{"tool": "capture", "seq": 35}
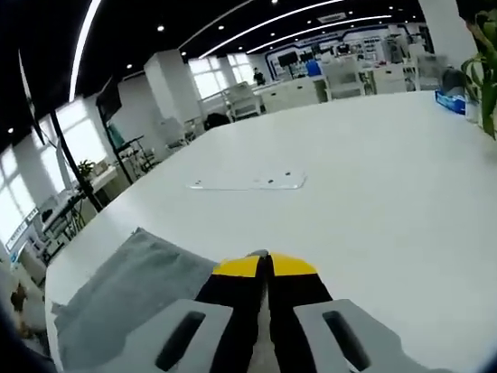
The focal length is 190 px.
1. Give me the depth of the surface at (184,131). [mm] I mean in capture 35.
3371 millimeters
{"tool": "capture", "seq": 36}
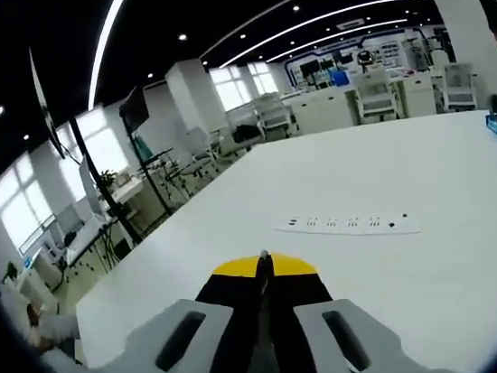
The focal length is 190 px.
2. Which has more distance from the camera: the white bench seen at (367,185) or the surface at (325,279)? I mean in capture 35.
the white bench seen at (367,185)
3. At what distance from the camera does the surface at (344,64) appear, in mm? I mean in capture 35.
1867 millimeters
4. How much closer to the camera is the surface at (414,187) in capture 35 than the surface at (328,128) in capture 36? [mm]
2175 millimeters
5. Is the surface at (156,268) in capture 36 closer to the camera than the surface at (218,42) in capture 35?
yes
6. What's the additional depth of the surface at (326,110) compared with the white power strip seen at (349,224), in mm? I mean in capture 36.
1964 millimeters
